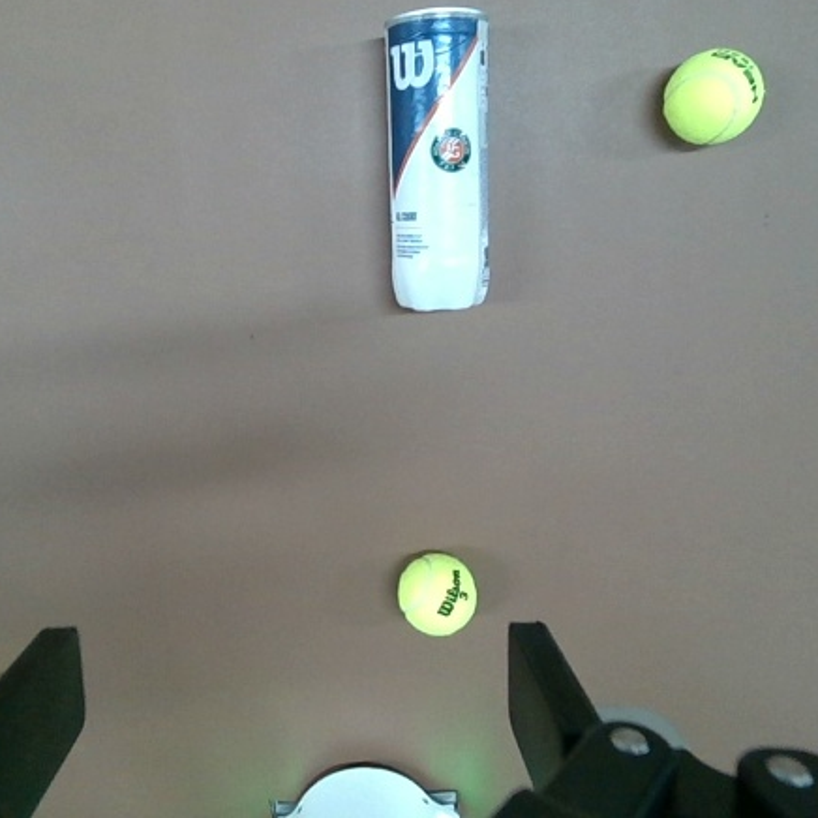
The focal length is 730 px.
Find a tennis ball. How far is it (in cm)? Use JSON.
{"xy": [717, 87], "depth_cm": 51.1}
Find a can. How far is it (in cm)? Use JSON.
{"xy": [438, 47], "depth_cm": 49.7}
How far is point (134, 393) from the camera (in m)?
0.631
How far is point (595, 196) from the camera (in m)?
0.585
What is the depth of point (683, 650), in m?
0.678
